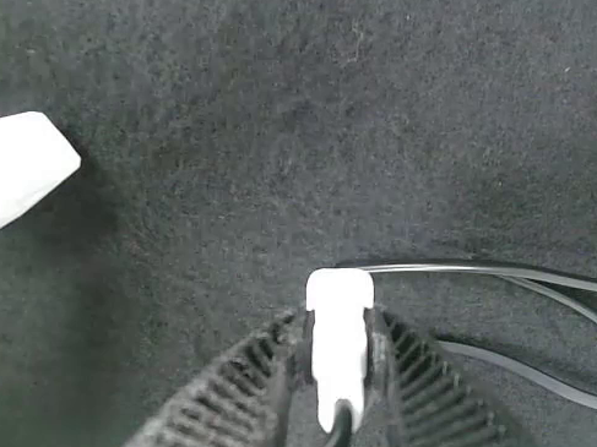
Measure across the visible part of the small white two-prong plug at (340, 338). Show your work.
Physical span ≈ 3.1 cm
Endpoints: (340, 268), (340, 399)
Span in the image = 399 − 268 = 131 px
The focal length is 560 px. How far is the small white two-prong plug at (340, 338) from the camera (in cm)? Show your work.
Depth = focal length × physical span ÷ span in the image = 560 × 3.1 ÷ 131 = 13.3 cm
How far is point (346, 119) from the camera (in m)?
0.18
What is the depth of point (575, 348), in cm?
19.9
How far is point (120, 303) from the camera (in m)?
0.20
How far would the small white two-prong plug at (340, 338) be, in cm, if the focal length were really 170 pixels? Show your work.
Depth = focal length × physical span ÷ span in the image = 170 × 3.1 ÷ 131 = 4.0 cm
